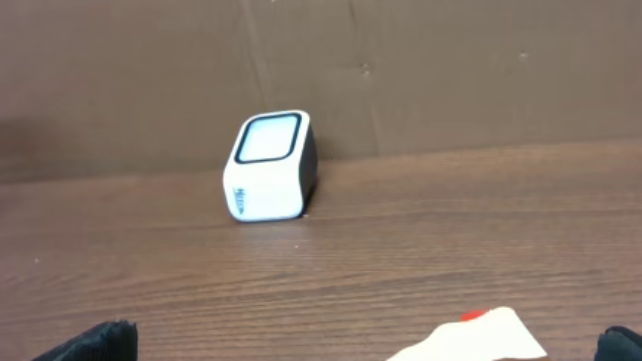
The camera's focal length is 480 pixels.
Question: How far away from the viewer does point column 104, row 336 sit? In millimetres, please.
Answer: 90 millimetres

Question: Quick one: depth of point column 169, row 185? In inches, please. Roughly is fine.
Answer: 28 inches

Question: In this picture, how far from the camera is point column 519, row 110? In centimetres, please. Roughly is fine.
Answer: 56 centimetres

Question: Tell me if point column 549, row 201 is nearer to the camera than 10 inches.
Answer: No

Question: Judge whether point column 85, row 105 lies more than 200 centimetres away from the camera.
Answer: No

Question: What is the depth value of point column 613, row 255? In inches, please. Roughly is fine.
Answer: 14 inches

